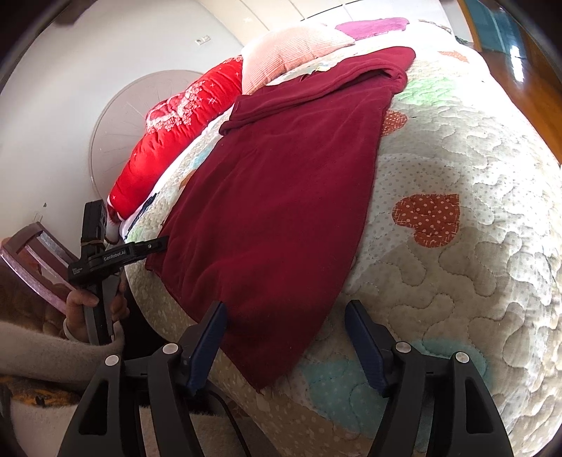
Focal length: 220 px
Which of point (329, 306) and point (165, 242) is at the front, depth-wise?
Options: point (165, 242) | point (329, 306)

point (329, 306)

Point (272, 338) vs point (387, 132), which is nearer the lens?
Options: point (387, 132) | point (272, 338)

point (272, 338)

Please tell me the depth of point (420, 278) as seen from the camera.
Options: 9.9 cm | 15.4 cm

9.9 cm

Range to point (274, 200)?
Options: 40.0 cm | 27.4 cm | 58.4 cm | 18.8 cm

18.8 cm

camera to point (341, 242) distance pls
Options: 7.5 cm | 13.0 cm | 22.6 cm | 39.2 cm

13.0 cm

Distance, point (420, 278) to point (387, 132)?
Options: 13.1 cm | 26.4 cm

13.1 cm

